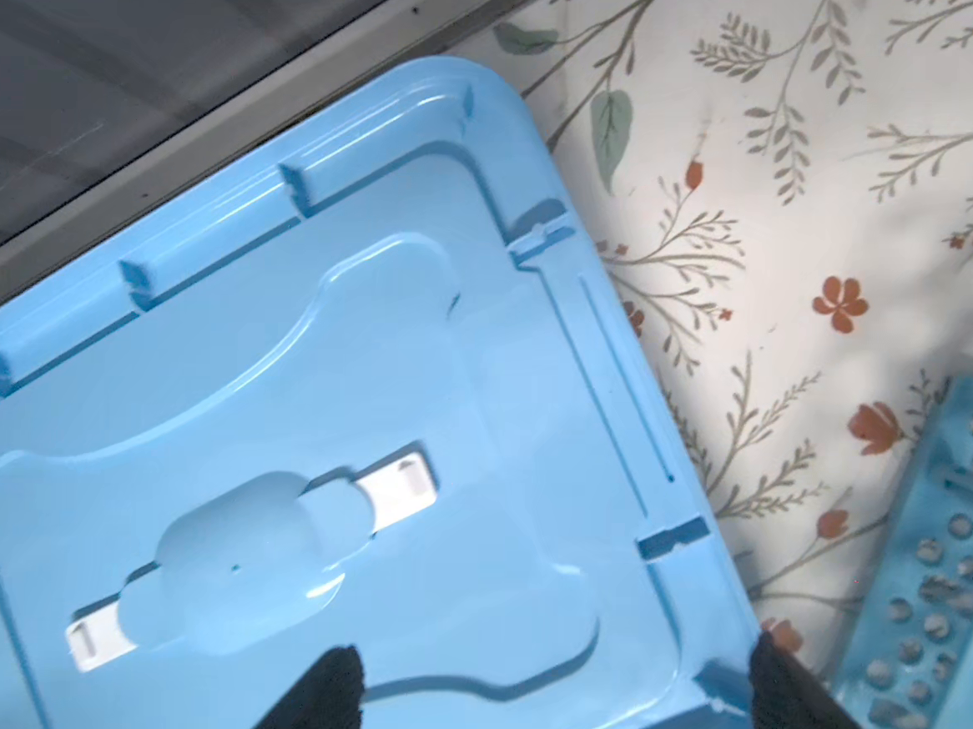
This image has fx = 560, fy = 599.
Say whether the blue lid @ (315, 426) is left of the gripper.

yes

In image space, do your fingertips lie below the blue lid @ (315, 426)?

yes

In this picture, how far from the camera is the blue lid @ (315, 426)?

~209 millimetres

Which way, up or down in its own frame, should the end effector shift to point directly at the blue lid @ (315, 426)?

down

